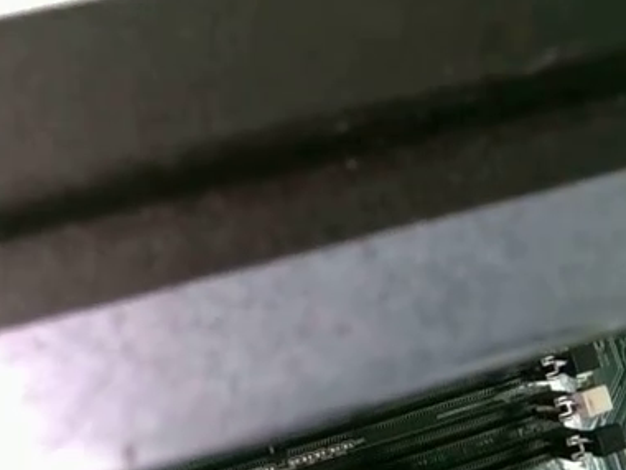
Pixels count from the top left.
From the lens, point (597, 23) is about 0.027 m away.
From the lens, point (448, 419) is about 0.169 m away.
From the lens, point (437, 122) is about 0.027 m away.
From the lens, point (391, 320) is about 0.026 m away.
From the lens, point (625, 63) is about 0.027 m away.
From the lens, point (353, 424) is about 0.168 m away.
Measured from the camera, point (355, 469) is 0.166 m away.
